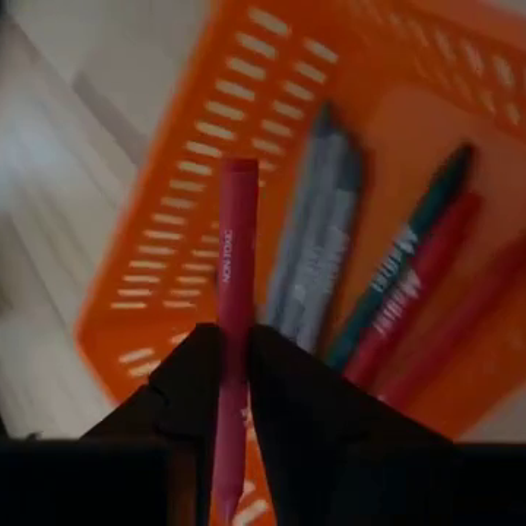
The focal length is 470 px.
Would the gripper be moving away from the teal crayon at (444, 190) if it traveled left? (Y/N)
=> Y
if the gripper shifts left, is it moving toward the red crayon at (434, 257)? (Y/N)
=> N
